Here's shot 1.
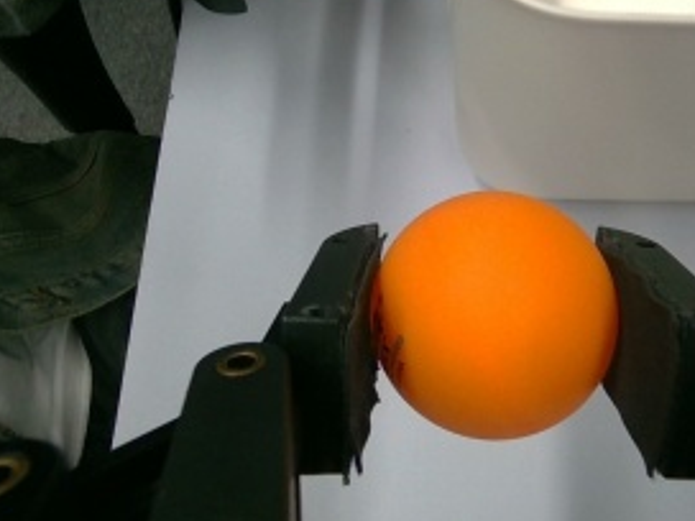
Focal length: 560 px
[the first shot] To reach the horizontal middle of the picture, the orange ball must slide left.
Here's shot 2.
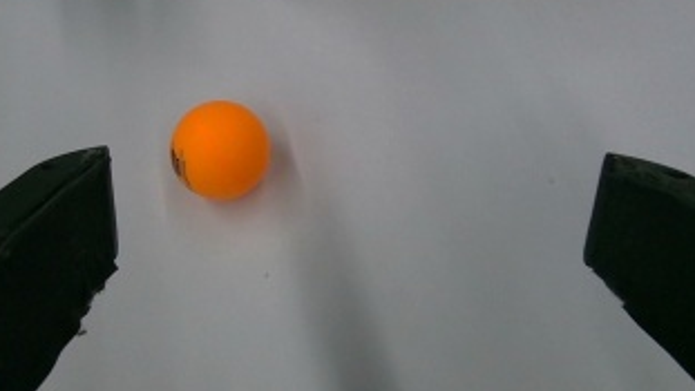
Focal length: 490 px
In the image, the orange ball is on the left.
